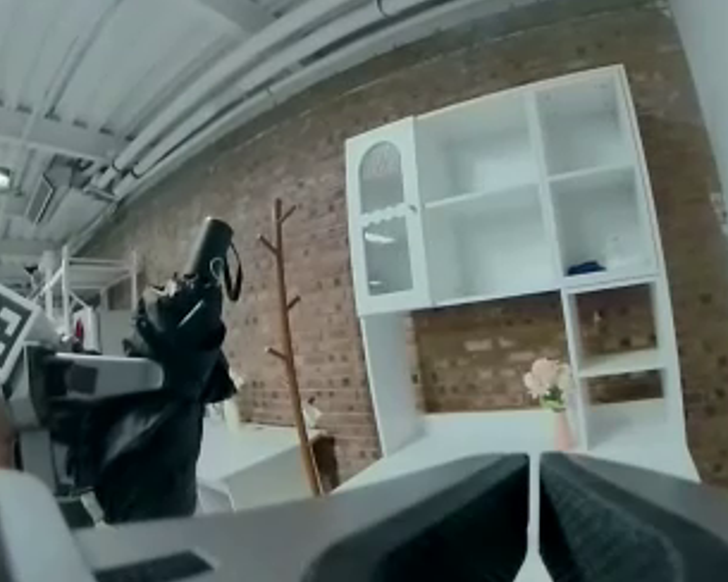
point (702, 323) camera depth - 84 cm
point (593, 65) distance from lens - 107 cm
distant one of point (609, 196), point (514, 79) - point (514, 79)
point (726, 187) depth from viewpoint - 74 cm
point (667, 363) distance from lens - 71 cm
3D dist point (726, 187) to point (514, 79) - 95 cm
